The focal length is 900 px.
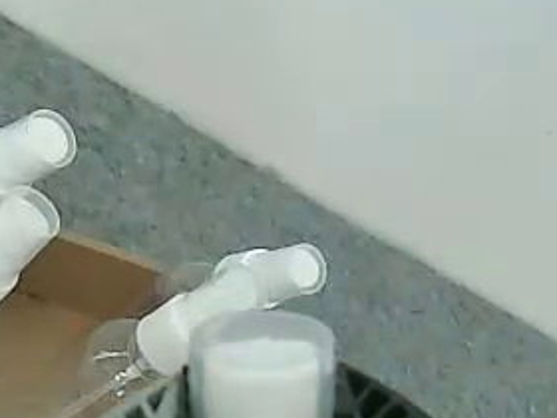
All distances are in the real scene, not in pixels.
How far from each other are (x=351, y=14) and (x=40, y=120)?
21.8 cm

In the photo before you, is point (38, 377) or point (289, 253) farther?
point (38, 377)

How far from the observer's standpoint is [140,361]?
303 mm

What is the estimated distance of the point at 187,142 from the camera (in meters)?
0.534

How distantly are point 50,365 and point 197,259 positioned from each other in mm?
118

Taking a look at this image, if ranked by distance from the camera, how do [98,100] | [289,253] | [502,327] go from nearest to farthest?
[289,253] → [98,100] → [502,327]

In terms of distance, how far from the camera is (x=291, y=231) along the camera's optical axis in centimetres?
55.4

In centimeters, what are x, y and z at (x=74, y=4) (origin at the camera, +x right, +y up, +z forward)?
(-10.1, 10.1, 46.5)

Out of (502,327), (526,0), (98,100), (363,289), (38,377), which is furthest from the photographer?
(502,327)

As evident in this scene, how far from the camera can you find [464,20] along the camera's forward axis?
1.472 ft

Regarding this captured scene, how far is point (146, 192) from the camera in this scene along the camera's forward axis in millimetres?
496

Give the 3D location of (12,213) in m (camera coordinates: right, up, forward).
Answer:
(-0.074, -0.002, 0.255)

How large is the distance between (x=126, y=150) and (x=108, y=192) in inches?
1.33

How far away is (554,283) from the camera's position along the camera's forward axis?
0.583 metres

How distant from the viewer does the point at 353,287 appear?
1.851 ft

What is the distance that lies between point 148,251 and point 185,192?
0.055 m

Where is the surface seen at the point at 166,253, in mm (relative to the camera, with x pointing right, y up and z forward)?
(-60, -24, 481)

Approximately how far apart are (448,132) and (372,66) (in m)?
0.061

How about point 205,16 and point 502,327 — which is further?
point 502,327

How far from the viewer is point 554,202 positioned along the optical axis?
20.83 inches

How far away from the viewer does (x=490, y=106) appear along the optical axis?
0.485 m

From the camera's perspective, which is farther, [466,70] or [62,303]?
[466,70]

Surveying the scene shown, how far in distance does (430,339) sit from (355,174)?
13.2 cm
